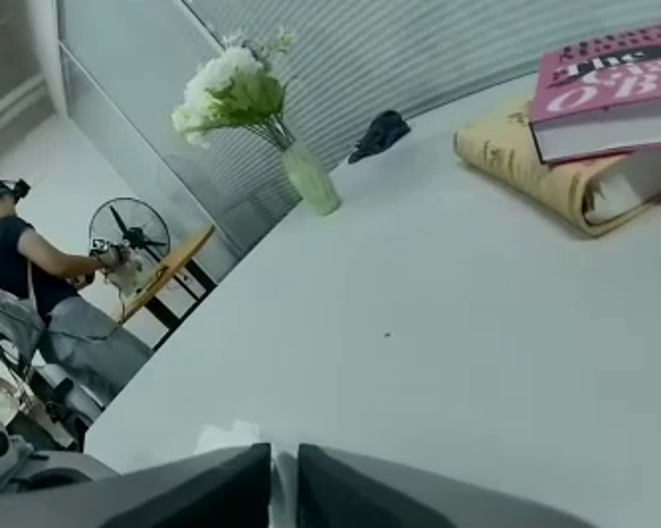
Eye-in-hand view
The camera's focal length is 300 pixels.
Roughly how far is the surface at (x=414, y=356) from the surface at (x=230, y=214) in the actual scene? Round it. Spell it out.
one hundred seventy-seven centimetres
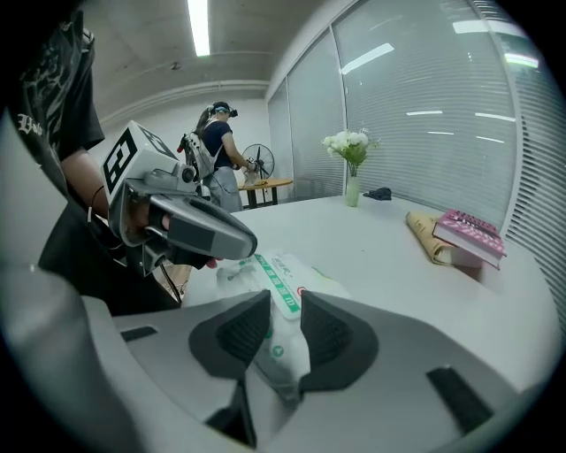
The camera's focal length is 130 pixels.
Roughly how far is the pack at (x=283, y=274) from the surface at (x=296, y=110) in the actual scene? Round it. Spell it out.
two hundred ten centimetres
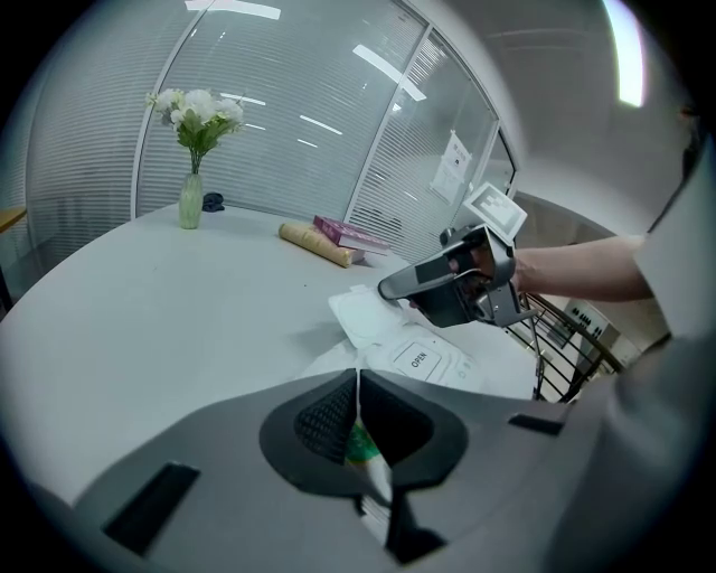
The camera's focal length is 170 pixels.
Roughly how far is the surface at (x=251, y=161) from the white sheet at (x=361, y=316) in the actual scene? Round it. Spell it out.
eighty-five centimetres
